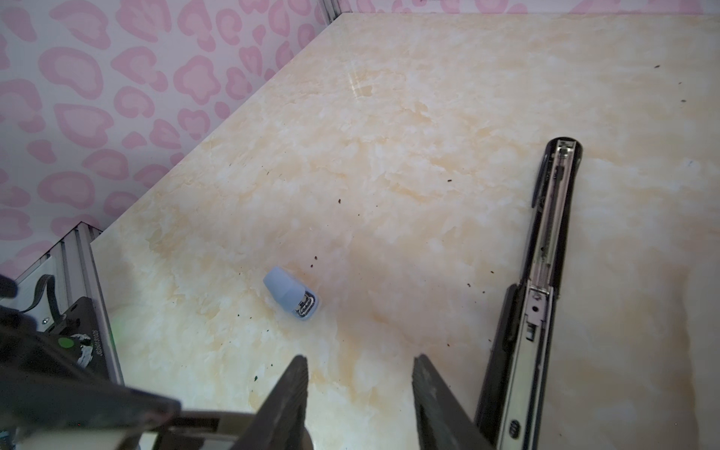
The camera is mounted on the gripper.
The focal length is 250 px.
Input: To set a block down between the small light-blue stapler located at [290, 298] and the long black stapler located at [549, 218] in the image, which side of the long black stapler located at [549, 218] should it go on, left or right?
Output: Left.
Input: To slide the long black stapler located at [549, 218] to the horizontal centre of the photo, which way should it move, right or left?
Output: Left.
